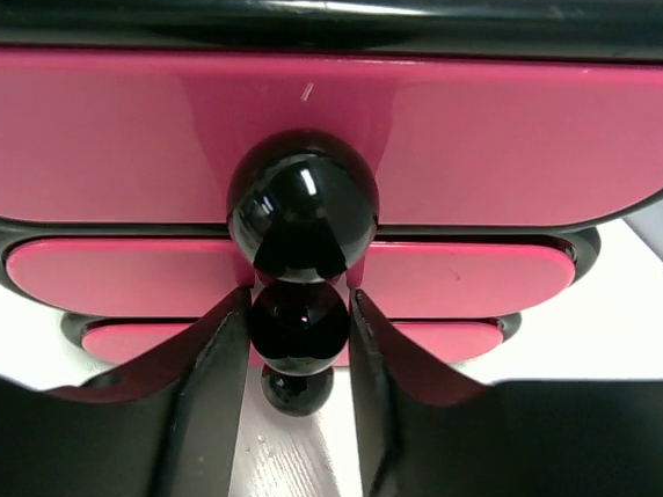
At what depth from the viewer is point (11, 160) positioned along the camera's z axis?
3.87 inches

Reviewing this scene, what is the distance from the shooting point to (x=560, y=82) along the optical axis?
0.090 meters

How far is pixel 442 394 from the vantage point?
70mm

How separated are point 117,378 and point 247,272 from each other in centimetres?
6.9

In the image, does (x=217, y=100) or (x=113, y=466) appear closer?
(x=113, y=466)

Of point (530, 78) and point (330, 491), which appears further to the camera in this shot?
point (330, 491)

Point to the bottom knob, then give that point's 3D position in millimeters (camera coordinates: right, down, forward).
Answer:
(296, 390), at (-13, 53, 167)

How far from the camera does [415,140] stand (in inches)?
3.94

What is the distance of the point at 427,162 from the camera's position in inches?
4.16

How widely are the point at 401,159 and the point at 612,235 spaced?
0.234m

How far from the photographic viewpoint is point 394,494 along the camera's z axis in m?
0.071

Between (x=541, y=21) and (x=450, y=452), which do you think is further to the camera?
(x=541, y=21)

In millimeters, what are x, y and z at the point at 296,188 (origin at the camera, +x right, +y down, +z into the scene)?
(-7, -12, 94)

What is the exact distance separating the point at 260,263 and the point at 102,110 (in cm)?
4.5

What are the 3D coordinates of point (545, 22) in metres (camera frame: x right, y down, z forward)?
(0.039, -0.041, 0.082)

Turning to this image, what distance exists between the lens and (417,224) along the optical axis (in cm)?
12.6

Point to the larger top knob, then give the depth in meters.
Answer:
[303, 219], 0.096 meters

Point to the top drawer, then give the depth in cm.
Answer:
(88,139), 9.5 cm

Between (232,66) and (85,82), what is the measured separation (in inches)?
1.11

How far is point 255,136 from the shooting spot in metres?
0.097
